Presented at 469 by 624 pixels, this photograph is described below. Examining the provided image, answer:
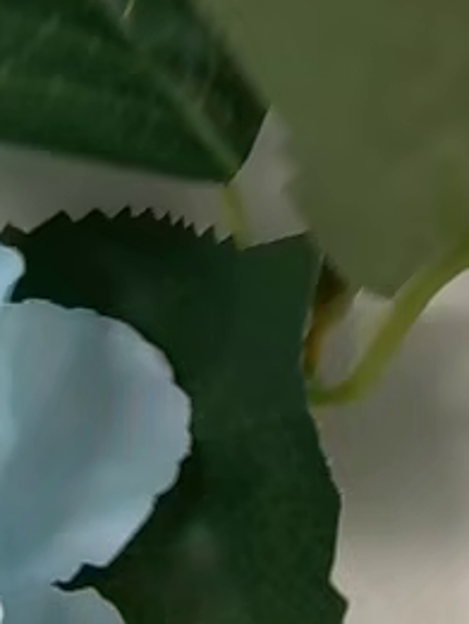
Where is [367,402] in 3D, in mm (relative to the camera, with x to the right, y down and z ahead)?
(18, 12, 127)

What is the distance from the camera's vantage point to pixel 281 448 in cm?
10.9

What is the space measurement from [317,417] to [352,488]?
0.037 feet

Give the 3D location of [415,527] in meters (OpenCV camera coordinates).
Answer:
(0.025, 0.030, 0.130)

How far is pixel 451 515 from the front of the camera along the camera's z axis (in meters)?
0.13

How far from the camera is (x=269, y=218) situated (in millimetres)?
124

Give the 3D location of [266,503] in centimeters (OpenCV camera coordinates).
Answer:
(0.4, 2.2, 10.9)

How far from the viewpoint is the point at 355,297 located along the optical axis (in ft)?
0.41

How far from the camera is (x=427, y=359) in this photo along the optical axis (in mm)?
124

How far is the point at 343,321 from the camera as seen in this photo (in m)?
0.12

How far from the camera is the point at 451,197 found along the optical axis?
82mm

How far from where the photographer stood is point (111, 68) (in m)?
0.10

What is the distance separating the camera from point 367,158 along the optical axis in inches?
3.14

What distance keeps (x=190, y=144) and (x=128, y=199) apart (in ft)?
0.08

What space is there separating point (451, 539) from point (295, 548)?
1.19 inches
